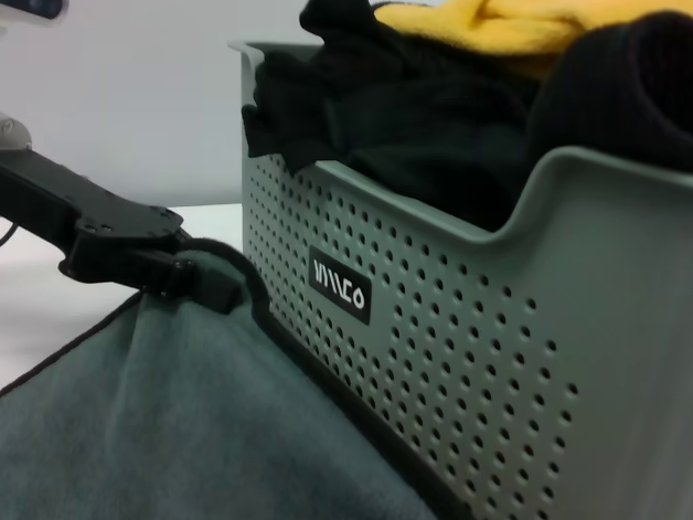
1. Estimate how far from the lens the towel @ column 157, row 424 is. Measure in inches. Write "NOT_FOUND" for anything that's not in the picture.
13.4
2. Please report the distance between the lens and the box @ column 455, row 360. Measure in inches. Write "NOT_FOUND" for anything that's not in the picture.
10.4
